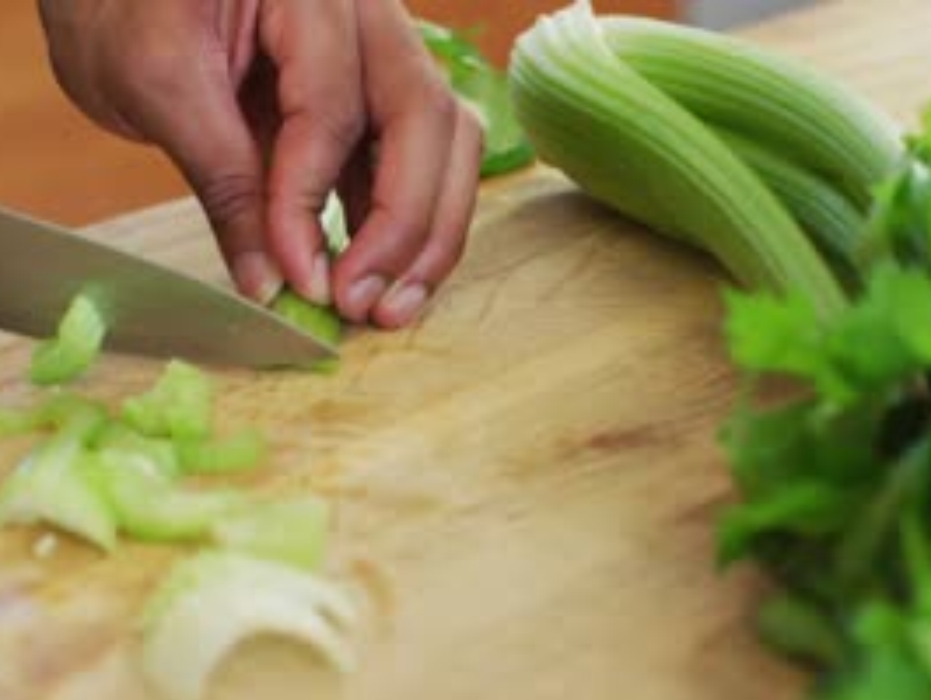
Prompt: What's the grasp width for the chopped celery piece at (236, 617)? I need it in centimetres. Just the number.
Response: 2.0

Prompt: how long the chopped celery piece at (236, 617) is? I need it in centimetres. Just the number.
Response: 4.8

